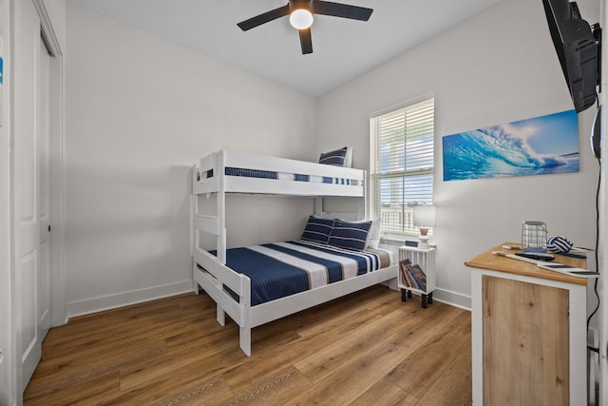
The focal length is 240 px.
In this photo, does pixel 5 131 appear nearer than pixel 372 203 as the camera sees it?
Yes

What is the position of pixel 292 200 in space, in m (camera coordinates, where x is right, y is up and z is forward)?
(-0.18, 0.04, 3.68)

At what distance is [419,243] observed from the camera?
2.51 m

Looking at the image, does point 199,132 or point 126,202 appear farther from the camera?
point 199,132

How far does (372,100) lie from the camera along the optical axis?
3158mm

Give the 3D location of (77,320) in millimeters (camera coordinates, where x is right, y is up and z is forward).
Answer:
(-1938, -1007, 2086)

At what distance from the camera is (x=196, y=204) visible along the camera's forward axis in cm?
274

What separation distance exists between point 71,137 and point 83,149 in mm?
125

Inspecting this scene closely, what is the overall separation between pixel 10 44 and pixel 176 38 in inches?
74.0

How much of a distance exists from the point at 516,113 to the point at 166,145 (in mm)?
3333

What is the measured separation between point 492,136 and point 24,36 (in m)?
3.33

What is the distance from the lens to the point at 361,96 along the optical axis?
10.8ft

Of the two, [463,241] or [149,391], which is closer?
[149,391]

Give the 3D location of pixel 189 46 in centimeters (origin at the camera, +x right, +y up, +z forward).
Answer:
(-129, 176, 274)

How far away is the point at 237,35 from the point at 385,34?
5.02 ft

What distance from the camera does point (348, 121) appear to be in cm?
350

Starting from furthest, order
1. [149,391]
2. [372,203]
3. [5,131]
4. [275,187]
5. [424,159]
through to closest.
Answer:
[372,203]
[424,159]
[275,187]
[149,391]
[5,131]

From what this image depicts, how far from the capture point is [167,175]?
2656 millimetres

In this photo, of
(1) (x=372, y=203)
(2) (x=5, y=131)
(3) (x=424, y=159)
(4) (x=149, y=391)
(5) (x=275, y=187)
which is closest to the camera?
(2) (x=5, y=131)

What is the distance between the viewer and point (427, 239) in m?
2.49

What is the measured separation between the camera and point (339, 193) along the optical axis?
2.89 metres

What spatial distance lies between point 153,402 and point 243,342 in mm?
549

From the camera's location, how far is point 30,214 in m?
1.51
